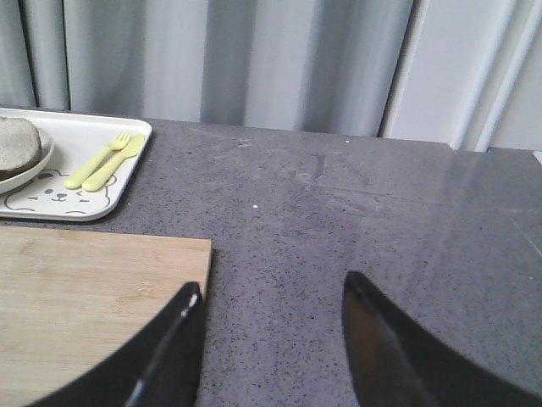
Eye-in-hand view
distance from the point at (518, 324) to the point at (152, 197) (centimeters)	42.2
3D dist the point at (370, 107) to the point at (169, 119) (centimeters)	35.7
range to the point at (417, 294) (centimeters)	42.7
